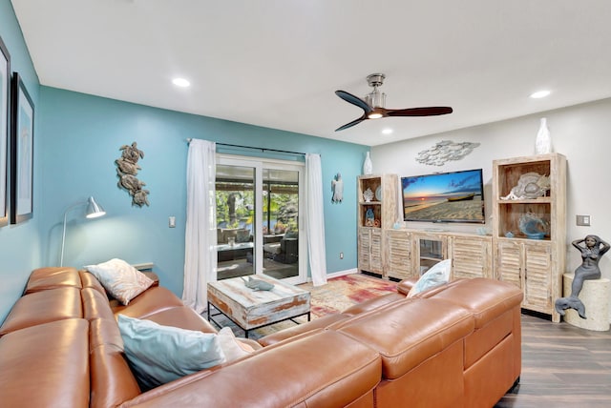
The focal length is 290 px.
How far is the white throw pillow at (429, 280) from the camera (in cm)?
222.7
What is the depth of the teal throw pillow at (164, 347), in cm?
102.6
